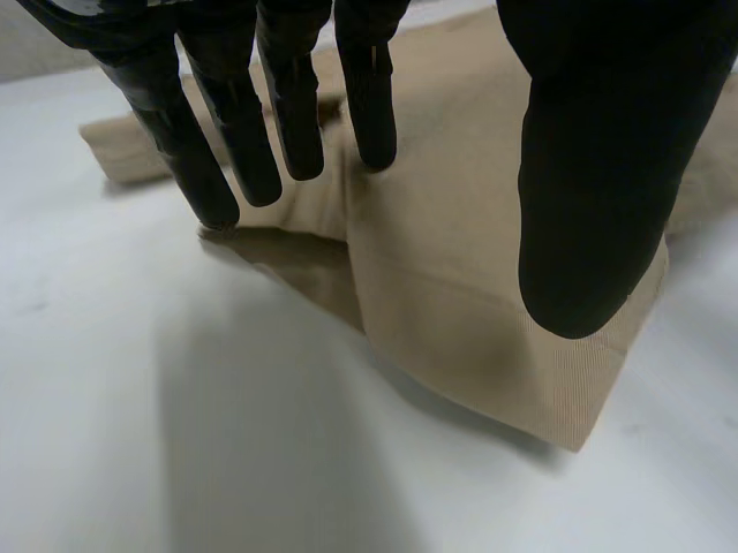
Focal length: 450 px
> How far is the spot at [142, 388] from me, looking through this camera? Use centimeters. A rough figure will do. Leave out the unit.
18
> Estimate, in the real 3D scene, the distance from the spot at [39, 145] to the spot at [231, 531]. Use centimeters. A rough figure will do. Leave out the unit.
40
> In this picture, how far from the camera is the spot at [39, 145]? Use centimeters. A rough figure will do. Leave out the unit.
39
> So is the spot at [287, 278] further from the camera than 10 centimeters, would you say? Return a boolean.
True
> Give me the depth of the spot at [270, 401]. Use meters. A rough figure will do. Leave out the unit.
0.18
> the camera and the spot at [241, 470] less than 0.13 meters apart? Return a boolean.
False
